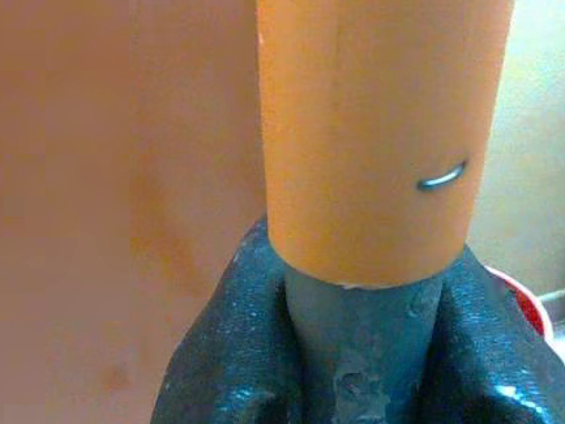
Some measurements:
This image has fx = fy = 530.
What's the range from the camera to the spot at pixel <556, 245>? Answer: approximately 0.959 m
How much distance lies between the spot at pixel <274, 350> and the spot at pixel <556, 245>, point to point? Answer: approximately 1.029 m
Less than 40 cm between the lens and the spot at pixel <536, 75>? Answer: no
